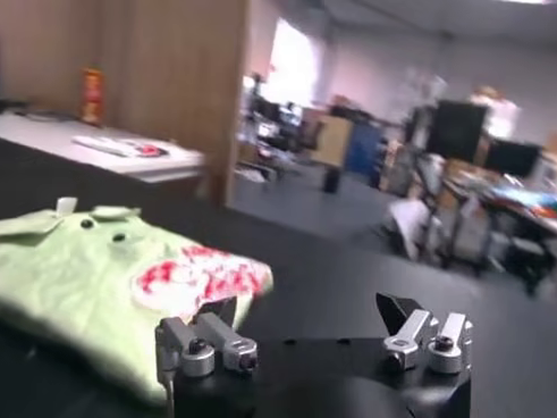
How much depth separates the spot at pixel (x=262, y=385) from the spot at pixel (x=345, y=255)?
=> 1.6 feet.
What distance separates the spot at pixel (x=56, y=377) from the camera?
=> 0.8 feet.
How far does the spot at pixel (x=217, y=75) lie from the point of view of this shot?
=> 4.4 feet.
